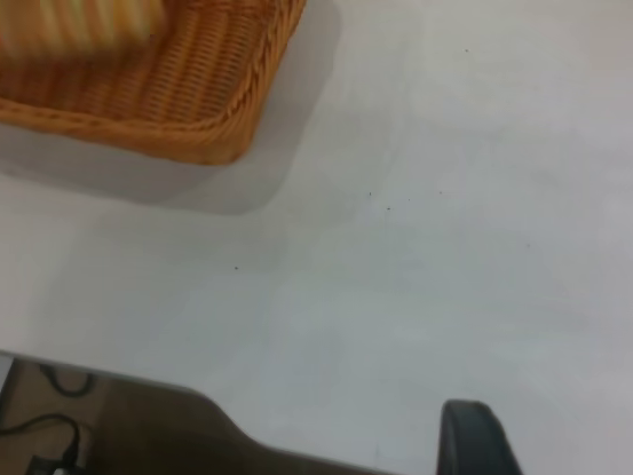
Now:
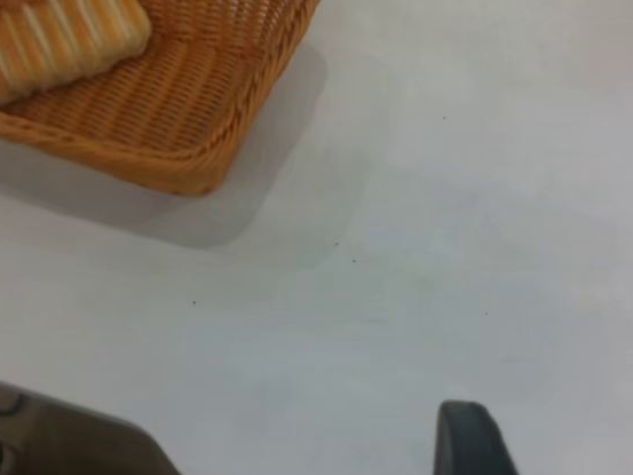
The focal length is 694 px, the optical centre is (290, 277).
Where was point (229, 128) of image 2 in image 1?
[248, 91]
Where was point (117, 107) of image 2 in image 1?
[138, 84]
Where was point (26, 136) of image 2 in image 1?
[55, 125]
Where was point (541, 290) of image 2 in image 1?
[583, 214]
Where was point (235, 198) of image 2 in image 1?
[264, 161]
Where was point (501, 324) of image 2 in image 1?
[545, 254]
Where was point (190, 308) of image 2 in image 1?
[233, 274]
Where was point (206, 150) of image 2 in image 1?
[228, 116]
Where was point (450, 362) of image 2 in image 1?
[495, 298]
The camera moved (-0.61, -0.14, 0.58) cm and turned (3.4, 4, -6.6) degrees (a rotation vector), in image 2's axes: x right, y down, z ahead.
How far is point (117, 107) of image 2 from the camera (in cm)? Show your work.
In image 1: (138, 84)
Lens distortion: small
Without the rotation = (138, 84) rotated by (-3.4, -4, 6.6) degrees = (110, 106)
Shift in x = 110 - 117 = -7 px, too small to triangulate
Estimated depth ≈ 49.2 cm
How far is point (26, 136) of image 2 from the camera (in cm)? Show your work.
In image 1: (55, 125)
Lens distortion: small
Without the rotation = (55, 125) rotated by (-3.4, -4, 6.6) degrees = (20, 135)
Shift in x = 20 - 26 = -6 px, too small to triangulate
Estimated depth ≈ 39.8 cm
